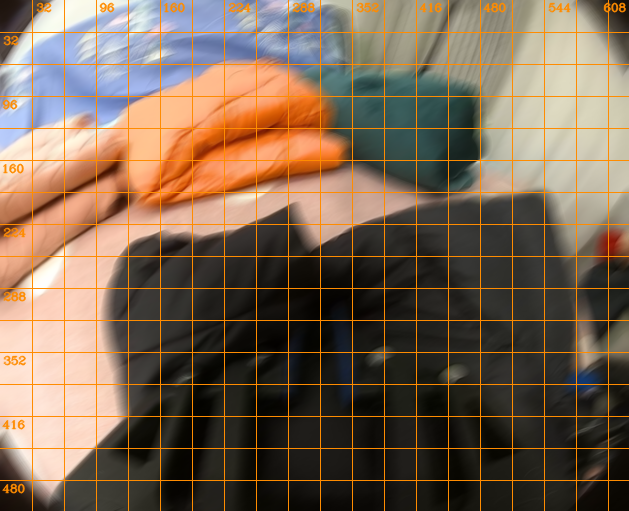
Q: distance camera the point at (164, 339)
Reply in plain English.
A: Close to 6.3 cm.
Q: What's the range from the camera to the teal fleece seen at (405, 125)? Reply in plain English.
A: About 21.0 cm from the camera.
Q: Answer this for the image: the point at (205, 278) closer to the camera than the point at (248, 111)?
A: Yes.
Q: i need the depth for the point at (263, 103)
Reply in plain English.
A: Maybe 18.6 cm.
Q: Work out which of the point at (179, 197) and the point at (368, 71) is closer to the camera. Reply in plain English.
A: Going with the point at (179, 197).
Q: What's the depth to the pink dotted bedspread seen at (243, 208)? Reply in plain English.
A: It's 17.8 cm away.
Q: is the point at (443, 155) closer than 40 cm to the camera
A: Yes.
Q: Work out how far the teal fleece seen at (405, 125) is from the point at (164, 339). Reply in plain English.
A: roughly 25.5 cm
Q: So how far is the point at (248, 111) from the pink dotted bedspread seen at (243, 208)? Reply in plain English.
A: Approximately 8.6 cm.
